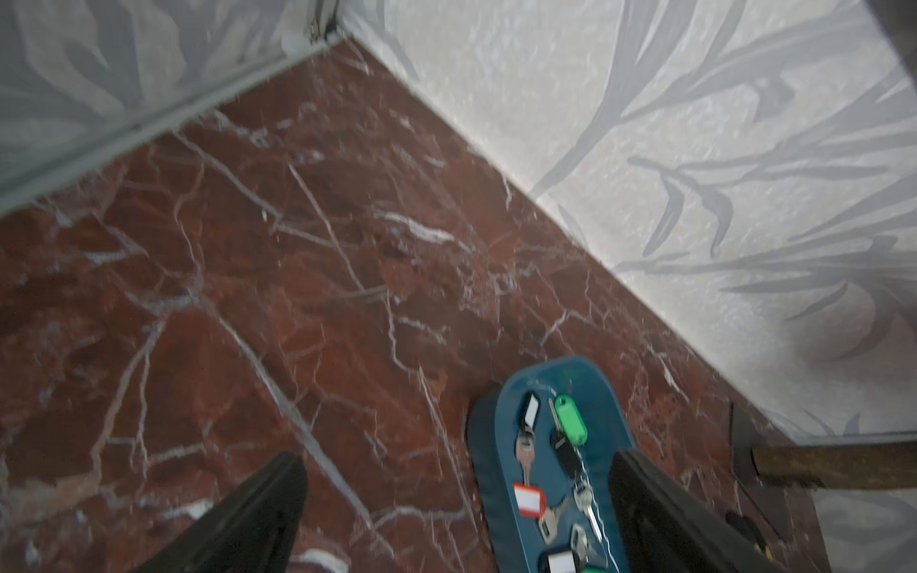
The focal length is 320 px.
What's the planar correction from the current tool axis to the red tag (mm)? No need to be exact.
right 71 mm, down 221 mm
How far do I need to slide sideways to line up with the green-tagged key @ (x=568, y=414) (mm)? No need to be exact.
right 127 mm
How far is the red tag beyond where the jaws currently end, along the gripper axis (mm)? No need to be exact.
128 mm
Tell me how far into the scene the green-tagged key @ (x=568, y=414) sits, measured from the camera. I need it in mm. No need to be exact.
365 mm
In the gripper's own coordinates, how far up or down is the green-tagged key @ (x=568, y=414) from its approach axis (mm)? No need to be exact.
down 199 mm
